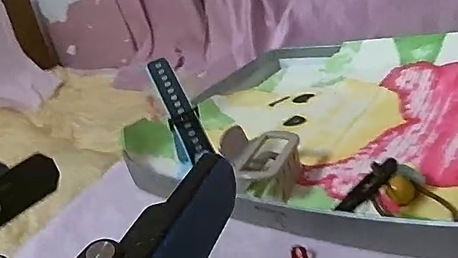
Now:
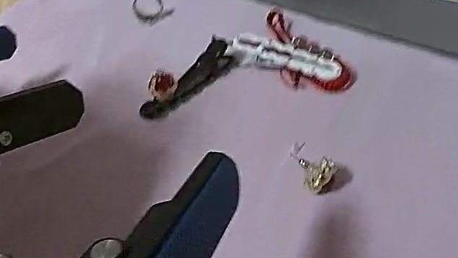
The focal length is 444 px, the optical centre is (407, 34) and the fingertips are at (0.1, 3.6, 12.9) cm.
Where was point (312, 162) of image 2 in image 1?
out of view
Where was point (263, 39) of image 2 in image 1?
out of view
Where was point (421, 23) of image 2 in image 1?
[436, 247]
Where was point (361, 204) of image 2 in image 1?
out of view
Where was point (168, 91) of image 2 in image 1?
out of view
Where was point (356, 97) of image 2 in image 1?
out of view
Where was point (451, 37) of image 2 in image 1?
out of view
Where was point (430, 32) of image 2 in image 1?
[447, 252]
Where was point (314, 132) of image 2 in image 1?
out of view
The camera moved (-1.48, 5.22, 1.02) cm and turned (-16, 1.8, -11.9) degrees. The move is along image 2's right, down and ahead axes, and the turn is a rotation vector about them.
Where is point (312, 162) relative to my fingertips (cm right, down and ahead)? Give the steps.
In image 1: out of view, so can't triangulate
Estimated depth ≈ 16.5 cm
Right of the camera ≈ -3.7 cm
Down from the camera ≈ 5.0 cm
From the fingertips = (right, down, depth) − fingertips = (-3.7, 5.0, 16.5) − (0.1, 3.6, 12.9) = (-3.8, 1.4, 3.6) cm
Is that point where the fingertips would close? no
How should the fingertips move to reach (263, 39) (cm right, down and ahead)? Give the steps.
In image 1: out of view, so can't triangulate
Estimated depth ≈ 22.0 cm
Right of the camera ≈ -7.4 cm
Down from the camera ≈ 0.3 cm
From the fingertips = (right, down, depth) − fingertips = (-7.4, 0.3, 22.0) − (0.1, 3.6, 12.9) = (-7.5, -3.3, 9.1) cm
Is that point where the fingertips would close? no
